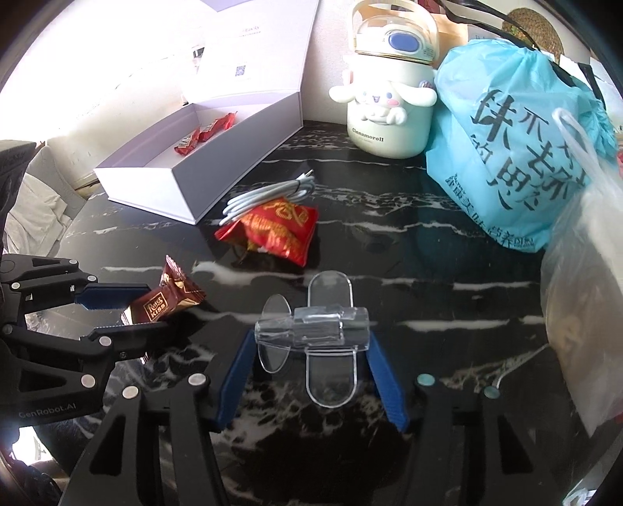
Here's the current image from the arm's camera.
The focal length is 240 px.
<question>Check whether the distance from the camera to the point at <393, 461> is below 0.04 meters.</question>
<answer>no</answer>
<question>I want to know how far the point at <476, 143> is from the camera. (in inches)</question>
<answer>4.7 inches</answer>
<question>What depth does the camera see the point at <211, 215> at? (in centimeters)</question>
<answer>20.1 centimeters</answer>
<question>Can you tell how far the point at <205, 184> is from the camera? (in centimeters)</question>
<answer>18.8 centimeters</answer>
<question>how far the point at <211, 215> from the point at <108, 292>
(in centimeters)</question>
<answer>11.6 centimeters</answer>
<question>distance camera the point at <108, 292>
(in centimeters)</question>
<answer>11.4 centimeters</answer>
